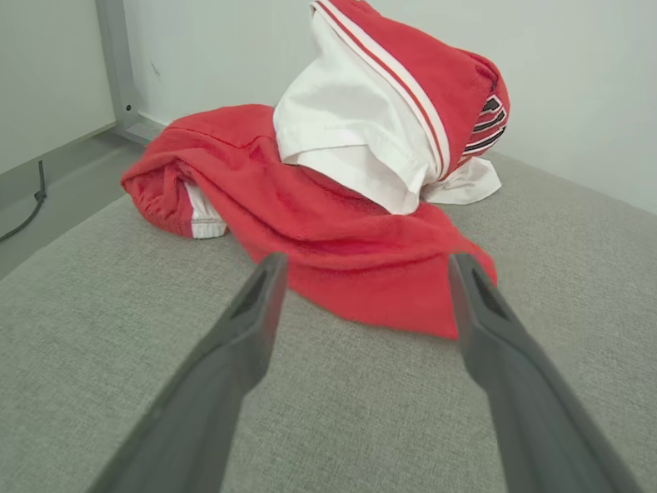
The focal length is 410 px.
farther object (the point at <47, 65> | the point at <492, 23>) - The point at <47, 65>.
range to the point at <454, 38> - 550 mm.
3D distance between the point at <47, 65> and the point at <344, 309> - 723 mm.
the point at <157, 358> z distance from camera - 220 mm.
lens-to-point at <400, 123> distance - 234 mm.
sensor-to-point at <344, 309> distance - 241 mm.
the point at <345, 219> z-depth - 248 mm.
